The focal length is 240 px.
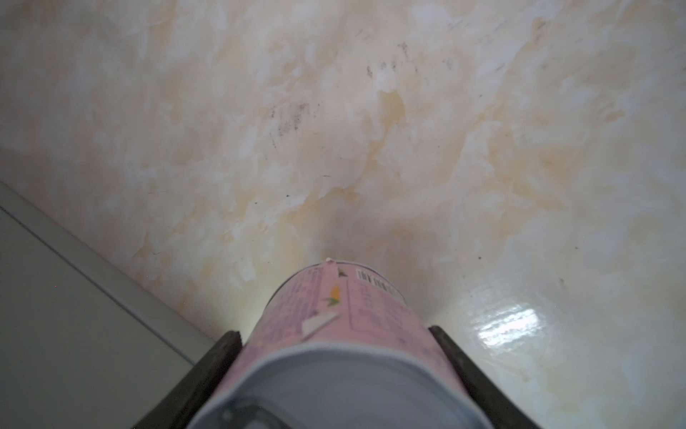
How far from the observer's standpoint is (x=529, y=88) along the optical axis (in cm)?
12.0

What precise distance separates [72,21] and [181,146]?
0.202 metres

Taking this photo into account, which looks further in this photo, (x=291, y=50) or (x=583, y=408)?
(x=291, y=50)

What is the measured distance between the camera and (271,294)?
159 millimetres

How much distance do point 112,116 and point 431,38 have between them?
268 mm

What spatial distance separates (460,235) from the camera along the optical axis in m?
0.126

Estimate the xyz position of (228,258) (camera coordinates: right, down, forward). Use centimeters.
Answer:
(-7.4, 3.6, 17.0)

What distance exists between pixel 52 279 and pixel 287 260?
174 millimetres

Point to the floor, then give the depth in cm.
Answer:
(370, 149), 14.3 cm

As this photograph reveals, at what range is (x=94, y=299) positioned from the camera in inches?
6.65

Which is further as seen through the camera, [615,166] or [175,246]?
[175,246]

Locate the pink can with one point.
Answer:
[345, 308]

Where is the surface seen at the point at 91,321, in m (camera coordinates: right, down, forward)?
(-0.154, 0.071, 0.153)

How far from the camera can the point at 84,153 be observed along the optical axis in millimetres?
227

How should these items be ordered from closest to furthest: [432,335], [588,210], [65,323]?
[432,335]
[588,210]
[65,323]

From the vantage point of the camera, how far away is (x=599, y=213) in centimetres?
10.9

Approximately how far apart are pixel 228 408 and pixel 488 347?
0.123m

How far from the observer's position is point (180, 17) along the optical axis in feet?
0.644

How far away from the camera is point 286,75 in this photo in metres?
0.163
